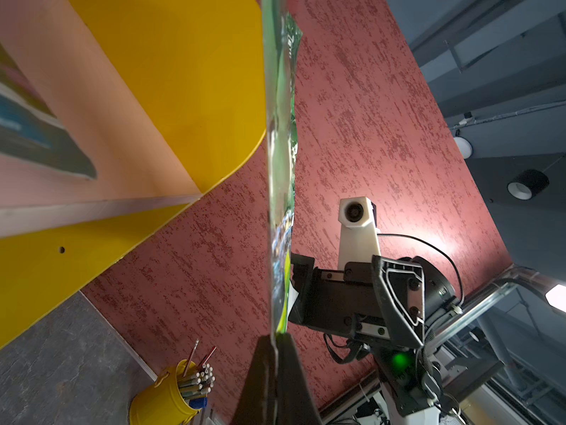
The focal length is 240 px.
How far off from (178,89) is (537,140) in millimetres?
2628

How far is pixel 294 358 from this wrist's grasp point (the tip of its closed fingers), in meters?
0.018

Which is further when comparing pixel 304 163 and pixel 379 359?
pixel 304 163

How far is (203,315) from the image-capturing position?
618 millimetres

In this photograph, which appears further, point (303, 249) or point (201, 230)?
point (303, 249)

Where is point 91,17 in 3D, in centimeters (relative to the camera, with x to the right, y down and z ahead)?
(-16.8, -16.0, 20.2)

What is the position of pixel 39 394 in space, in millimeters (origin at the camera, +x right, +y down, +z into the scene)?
(-377, 263, 357)

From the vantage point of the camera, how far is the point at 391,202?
64.0 cm

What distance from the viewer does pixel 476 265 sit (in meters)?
0.704

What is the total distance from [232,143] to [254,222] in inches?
15.29

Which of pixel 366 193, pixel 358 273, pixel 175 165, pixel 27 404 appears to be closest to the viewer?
pixel 175 165

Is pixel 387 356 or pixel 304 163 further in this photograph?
pixel 304 163

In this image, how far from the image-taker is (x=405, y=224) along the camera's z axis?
25.79 inches

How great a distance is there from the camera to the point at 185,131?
0.711 feet

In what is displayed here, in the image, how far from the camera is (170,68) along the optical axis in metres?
0.211

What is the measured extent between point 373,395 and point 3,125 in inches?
33.80

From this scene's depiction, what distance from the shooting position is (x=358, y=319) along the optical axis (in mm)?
235

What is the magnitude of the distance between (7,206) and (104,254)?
205mm

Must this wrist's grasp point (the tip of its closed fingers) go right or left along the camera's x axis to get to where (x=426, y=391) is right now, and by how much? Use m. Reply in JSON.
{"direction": "right", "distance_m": 0.167}

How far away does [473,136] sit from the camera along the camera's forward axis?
92.12 inches

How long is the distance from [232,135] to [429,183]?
609 millimetres

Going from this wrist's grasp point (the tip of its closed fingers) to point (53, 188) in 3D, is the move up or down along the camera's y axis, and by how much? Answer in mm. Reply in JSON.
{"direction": "up", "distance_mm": 56}

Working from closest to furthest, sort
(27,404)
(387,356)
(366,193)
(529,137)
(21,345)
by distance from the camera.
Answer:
(387,356) → (27,404) → (21,345) → (366,193) → (529,137)

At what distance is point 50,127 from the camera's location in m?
0.078

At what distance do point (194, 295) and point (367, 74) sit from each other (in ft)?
2.195

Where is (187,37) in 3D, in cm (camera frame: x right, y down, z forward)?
(-8.6, -14.6, 21.0)

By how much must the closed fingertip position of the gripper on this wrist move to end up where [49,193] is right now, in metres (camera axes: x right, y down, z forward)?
(-0.060, -0.055, -0.033)
